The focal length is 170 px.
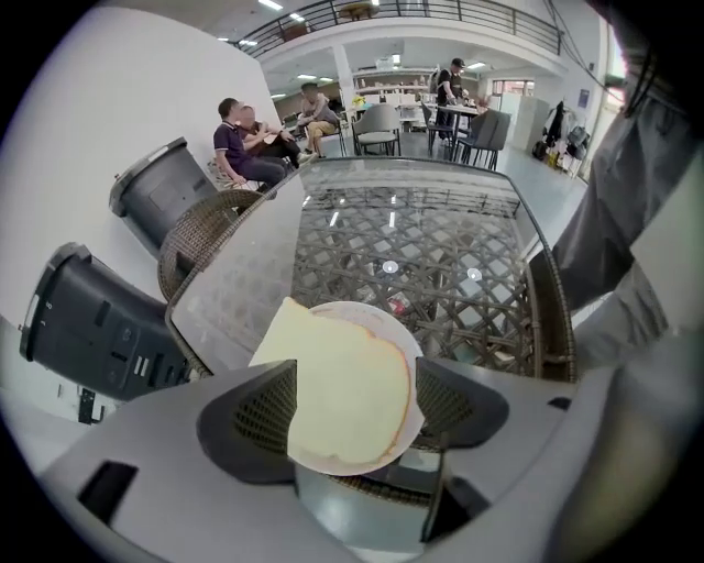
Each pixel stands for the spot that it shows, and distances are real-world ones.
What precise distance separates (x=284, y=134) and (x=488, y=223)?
219.3cm

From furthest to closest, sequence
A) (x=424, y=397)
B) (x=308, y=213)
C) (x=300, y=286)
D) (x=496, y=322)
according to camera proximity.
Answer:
(x=308, y=213) > (x=300, y=286) > (x=496, y=322) > (x=424, y=397)

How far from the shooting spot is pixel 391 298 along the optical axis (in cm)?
19.4

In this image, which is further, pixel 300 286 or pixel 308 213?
pixel 308 213

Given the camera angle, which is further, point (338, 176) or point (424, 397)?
point (338, 176)

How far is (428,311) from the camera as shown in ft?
0.58

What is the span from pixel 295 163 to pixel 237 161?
700 mm

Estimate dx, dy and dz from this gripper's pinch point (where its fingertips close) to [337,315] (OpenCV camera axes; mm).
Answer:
(-25, -21, 51)

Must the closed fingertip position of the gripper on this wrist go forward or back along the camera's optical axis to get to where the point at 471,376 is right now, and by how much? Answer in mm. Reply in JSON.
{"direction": "back", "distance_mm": 60}

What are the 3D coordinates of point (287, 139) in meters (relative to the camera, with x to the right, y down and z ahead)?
(-0.750, -1.601, 1.457)

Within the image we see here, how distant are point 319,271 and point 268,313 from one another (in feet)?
0.30

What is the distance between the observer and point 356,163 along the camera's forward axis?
0.43 meters

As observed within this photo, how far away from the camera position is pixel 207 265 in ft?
0.92

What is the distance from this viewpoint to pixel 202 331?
0.20 metres

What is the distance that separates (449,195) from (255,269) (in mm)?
392

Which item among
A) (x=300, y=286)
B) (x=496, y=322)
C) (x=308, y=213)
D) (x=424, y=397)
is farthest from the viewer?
(x=308, y=213)

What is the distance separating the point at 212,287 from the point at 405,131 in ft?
14.76

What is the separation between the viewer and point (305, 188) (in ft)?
1.27

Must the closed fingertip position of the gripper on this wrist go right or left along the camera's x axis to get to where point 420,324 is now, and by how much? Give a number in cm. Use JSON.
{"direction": "right", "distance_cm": 6.4}

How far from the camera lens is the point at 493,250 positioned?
20.7cm

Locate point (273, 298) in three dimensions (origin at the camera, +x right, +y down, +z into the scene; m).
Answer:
(-0.113, 0.024, 0.219)

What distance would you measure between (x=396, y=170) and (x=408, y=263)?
30.1 cm

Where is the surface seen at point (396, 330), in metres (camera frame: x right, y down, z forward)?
(0.039, 0.045, 0.149)

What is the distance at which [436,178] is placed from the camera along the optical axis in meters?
0.33

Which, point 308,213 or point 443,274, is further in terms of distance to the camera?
point 308,213

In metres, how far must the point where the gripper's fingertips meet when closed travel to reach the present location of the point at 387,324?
0.05

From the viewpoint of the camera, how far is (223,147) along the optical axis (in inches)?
37.81
